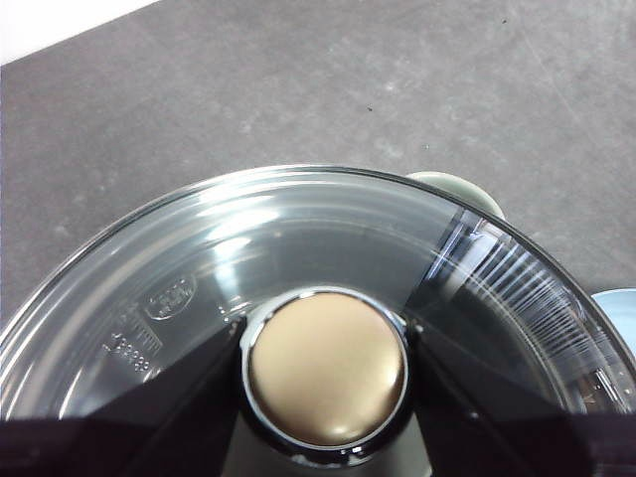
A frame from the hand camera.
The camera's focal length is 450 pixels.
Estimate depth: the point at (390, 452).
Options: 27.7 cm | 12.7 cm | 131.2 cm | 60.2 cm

12.7 cm

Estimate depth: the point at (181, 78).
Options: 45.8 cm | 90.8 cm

45.8 cm

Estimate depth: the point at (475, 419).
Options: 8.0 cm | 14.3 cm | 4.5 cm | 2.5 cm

8.0 cm

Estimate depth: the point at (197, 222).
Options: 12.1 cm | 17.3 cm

17.3 cm

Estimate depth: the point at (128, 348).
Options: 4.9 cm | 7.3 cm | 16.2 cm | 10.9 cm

16.2 cm

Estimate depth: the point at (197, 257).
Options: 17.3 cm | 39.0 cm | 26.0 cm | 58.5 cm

17.3 cm

